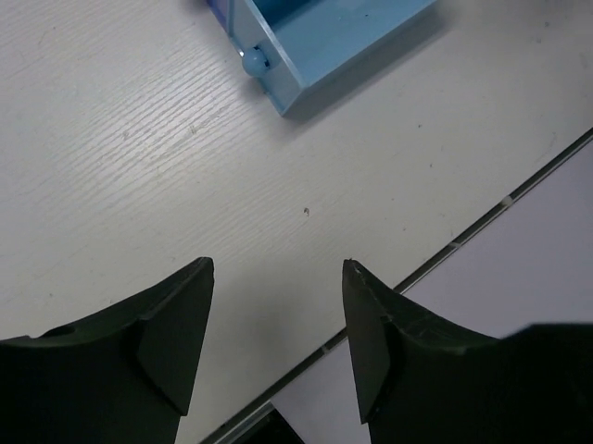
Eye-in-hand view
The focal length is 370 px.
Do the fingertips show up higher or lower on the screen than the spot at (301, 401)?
Higher.
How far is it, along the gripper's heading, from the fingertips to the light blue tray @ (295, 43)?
0.205 m.
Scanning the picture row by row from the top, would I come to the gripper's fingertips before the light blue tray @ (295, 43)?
No.
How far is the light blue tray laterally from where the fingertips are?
Right 0.008 m.
